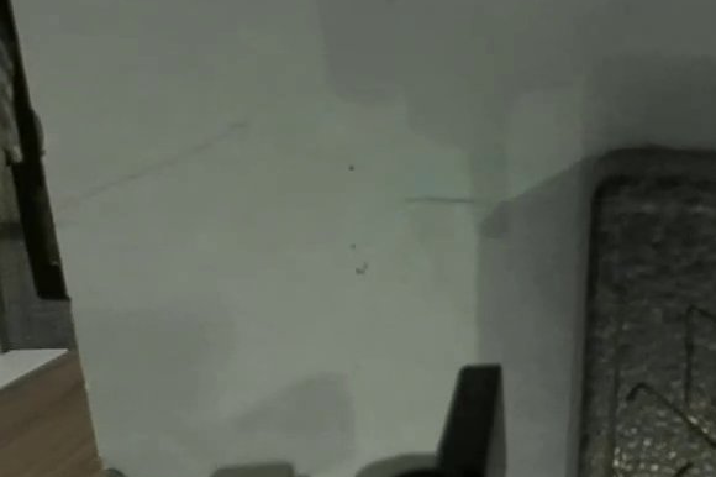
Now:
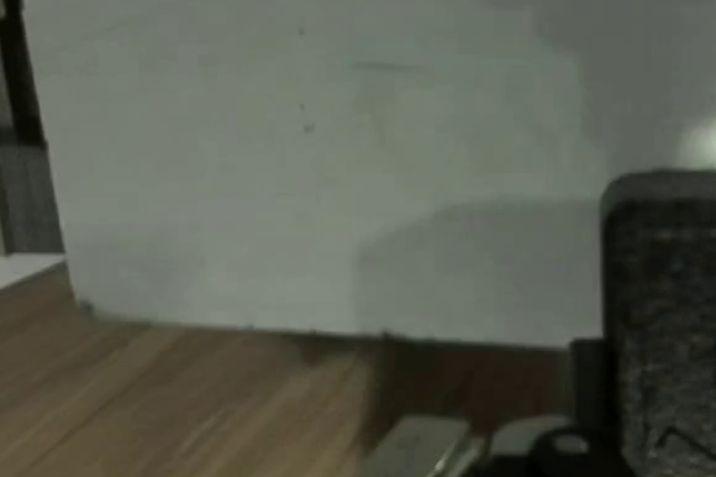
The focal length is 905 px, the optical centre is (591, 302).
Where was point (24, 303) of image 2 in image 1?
[23, 405]
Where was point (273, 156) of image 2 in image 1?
[316, 298]
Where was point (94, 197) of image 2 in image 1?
[120, 349]
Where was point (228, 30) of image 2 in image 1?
[266, 168]
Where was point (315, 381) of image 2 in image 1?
hidden
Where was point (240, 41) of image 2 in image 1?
[278, 179]
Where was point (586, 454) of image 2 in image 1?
on the gripper
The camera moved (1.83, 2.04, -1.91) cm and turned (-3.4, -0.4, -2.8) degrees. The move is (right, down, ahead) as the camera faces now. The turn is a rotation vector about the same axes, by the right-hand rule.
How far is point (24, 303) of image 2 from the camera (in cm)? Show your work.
Match in image 1: (23, 405)
Lens distortion: small
Corrected for the turn = (23, 405) rotated by (3.4, 0.4, 2.8) degrees = (31, 323)
Disparity in y = 323 - 303 = 20 px
Pixels from centre = 323 - 302 = 21 px
Depth = (focal length · move down - pixels from centre · move ahead) / disparity = (905 · 2.04 - 21 · (-1.91)) / 20 = (1846.2 - (-40.11)) / 20 = 1886.31 / 20 = 94.3 cm
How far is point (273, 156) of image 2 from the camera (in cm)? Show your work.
Match in image 1: (316, 298)
Lens distortion: small
Corrected for the turn = (316, 298) rotated by (3.4, 0.4, 2.8) degrees = (324, 231)
Disparity in y = 231 - 156 = 75 px
Pixels from centre = 231 - 302 = -71 px
Depth = (focal length · move down - pixels from centre · move ahead) / disparity = (905 · 2.04 - (-71) · (-1.91)) / 75 = (1846.2 - 135.61) / 75 = 1710.59 / 75 = 22.8 cm
